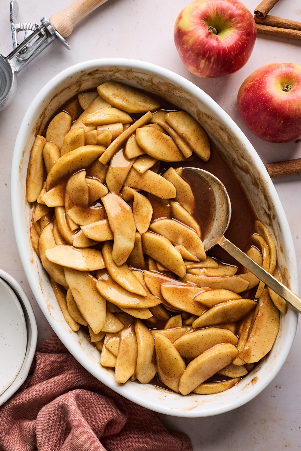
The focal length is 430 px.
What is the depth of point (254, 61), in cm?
43.1
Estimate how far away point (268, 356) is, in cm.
39.9
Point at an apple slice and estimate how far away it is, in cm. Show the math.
Pixel: (262, 330)
Edges: (251, 363), (268, 290)
Size in pixels = sqrt((268 - 251)^2 + (363 - 290)^2) = 75 px
Real size ≈ 6.9 cm
Distance = focal length * real size / size in pixels = 430 * 6.9 / 75 = 39.6 cm
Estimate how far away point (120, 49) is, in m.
0.428
